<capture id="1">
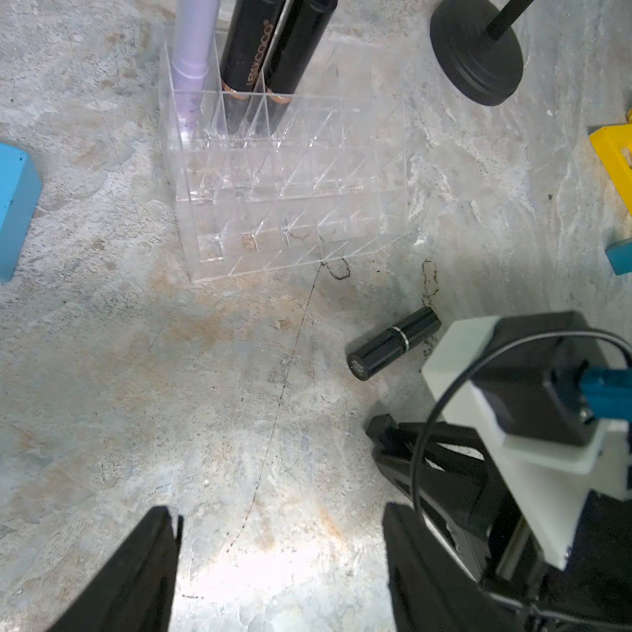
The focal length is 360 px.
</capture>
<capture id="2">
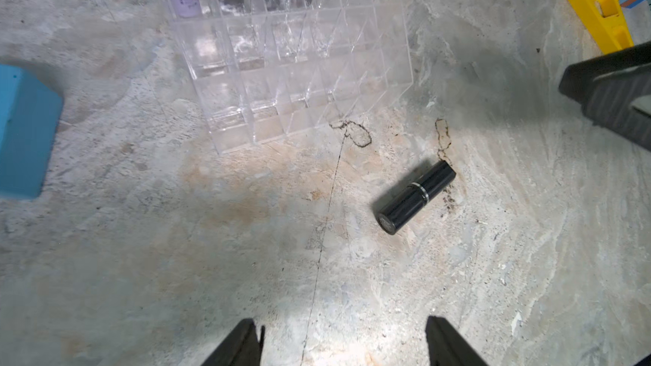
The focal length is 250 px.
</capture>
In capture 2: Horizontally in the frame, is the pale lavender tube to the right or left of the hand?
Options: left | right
left
